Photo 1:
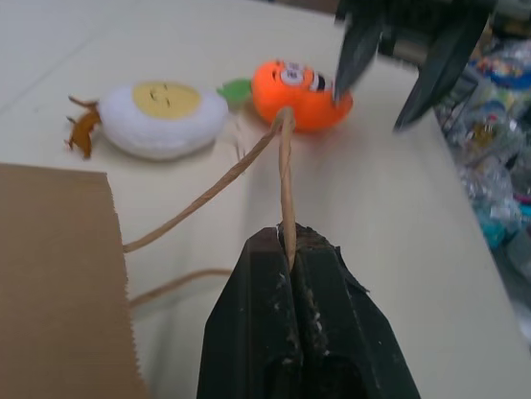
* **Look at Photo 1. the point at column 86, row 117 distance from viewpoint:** 27 cm
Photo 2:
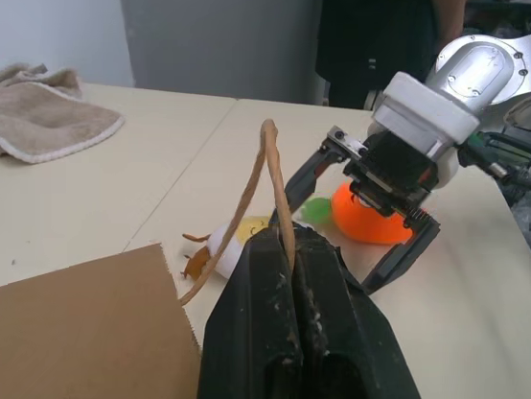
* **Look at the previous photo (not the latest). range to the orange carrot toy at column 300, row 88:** 30 cm
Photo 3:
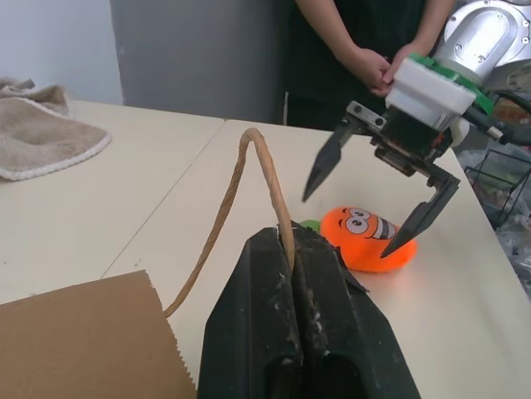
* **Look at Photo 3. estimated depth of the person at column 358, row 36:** 86 cm
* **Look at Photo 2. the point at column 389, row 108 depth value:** 19 cm
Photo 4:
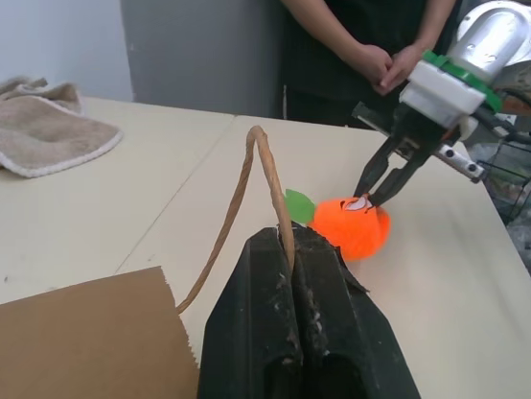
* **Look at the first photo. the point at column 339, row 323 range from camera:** 6 cm
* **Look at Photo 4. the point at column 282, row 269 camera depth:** 7 cm
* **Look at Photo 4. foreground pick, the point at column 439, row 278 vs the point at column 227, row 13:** the point at column 439, row 278
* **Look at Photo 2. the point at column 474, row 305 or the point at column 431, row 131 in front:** the point at column 431, row 131
